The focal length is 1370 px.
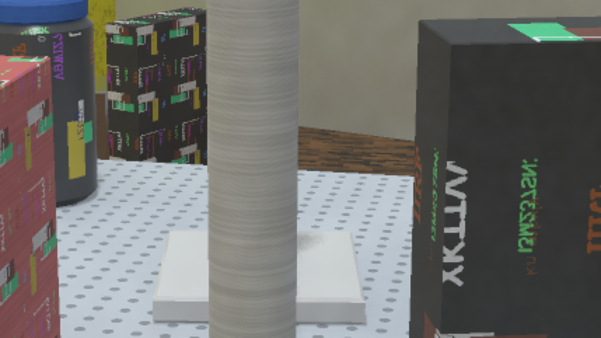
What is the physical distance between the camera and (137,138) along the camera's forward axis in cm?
197.2

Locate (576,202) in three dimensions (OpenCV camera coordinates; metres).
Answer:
(0.120, 0.015, 0.608)

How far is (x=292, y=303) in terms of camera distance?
1.466ft

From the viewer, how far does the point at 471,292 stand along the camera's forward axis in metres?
0.613

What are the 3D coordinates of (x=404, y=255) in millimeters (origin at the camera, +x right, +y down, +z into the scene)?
(63, 53, 843)

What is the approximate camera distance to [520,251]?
0.611 metres

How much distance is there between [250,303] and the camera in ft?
1.437

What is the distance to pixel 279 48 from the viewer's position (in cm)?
41.9

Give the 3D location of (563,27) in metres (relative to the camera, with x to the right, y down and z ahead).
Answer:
(0.118, -0.063, 0.623)

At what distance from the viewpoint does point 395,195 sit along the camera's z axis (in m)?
0.970

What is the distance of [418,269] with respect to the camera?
0.659m

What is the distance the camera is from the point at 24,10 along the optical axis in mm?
890
